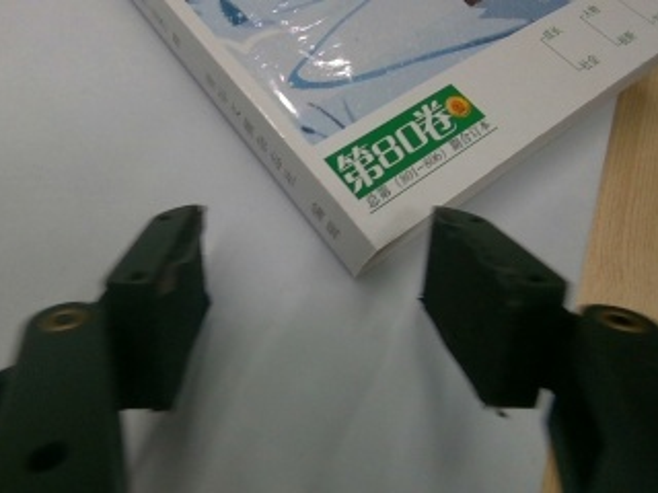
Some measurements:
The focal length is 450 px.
Q: camera to point (204, 415) distance pls
In centimetres, please. Round it. Tell me briefly.
A: Measured from the camera, point (204, 415) is 10 centimeters away.
Q: Along the viewing direction, how far away is point (23, 237) in centimetres? Round it. Use a full sentence.
A: Seen from the camera, point (23, 237) lies at a depth of 11 centimeters.
Q: Along the viewing direction, how far away is point (375, 66) in centimetres? Round it. Tell me briefly.
A: Measured from the camera, point (375, 66) is 14 centimeters away.
Q: From the camera, how far is point (3, 179) in centimetres? Round it. Tell me briefly.
A: By my estimate, point (3, 179) is 11 centimeters from the camera.
Q: Not the pixel distance, the real one: how far is point (204, 415) from point (426, 150) in centimetres? Round it. Tell me briefly.
A: From point (204, 415) to point (426, 150) it is 9 centimeters.
Q: How far into the scene is point (64, 296), counting from the camera in centimetres? Round it. Tell me briefly.
A: The range from the camera to point (64, 296) is 9 centimeters.
Q: More than 20 centimeters between the camera and point (426, 150)? (yes/no)
A: no
Q: Calculate the distance from point (3, 179) to point (23, 237). In centimetres, please. Round it. Use a full sentence.
A: The segment joining point (3, 179) and point (23, 237) has a length of 2 centimeters.
